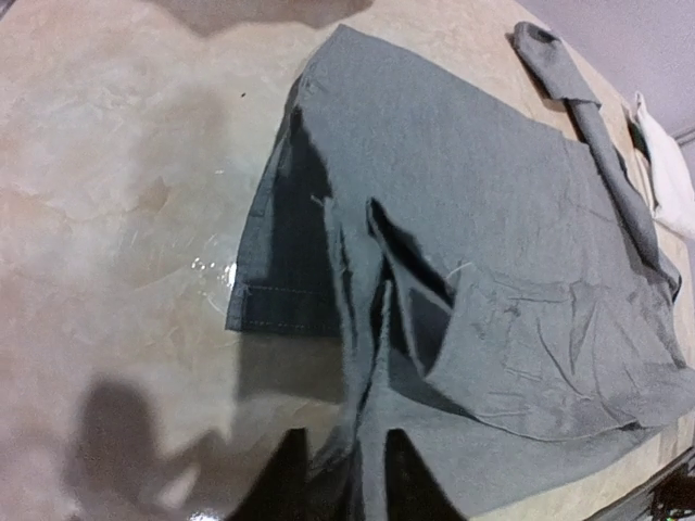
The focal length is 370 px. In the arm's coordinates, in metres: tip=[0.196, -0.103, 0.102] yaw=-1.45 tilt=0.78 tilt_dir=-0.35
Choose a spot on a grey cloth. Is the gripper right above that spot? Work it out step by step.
Grey cloth: pixel (497, 299)
Spot straight below the gripper: (266, 397)
Offset right in the picture ≈ 0.162 m
Offset up in the picture ≈ 0.060 m
Picture right, in the arm's axes = (cos(yaw), sin(yaw)) = (cos(-1.45), sin(-1.45)) = (0.121, -0.993)
Picture up, in the arm's axes = (-sin(yaw), cos(yaw)) = (0.993, 0.121)
Move = offset right · picture right + offset up · picture up = 0.162 · (0.121, -0.993) + 0.060 · (0.993, 0.121) = (0.079, -0.154) m
Target = tip + move = (0.196, -0.103) + (0.079, -0.154) = (0.275, -0.257) m
Length of the move = √(0.079² + (-0.154)²) = 0.173 m
Lined up (within 0.02 m)? 0.173 ≥ 0.02, so no
